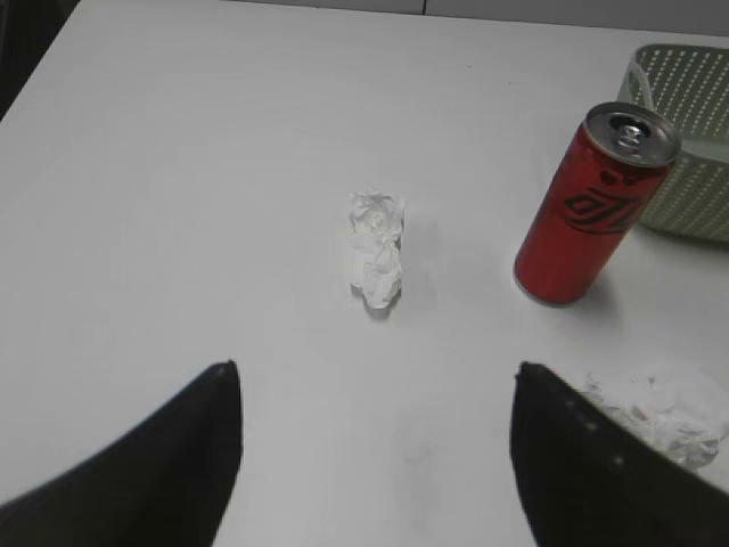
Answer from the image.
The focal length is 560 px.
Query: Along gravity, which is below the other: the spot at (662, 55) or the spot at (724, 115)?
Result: spot at (724, 115)
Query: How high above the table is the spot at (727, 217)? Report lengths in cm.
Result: 3.8
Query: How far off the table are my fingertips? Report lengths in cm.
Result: 21.8
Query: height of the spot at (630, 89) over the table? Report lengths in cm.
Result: 7.7
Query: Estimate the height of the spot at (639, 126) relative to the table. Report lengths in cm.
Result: 13.9
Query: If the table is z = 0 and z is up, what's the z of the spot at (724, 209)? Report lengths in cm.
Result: 4.6
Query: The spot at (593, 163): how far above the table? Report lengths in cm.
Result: 13.1
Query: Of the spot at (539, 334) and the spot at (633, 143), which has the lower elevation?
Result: spot at (539, 334)
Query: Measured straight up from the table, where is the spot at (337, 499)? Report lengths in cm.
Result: 0.0
